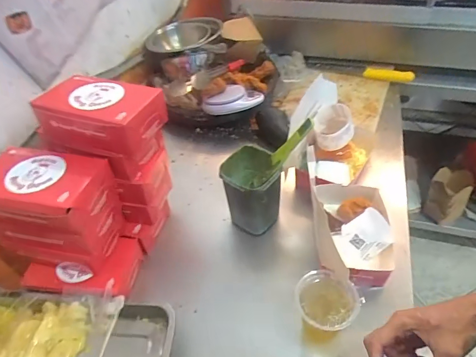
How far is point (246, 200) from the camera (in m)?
0.642
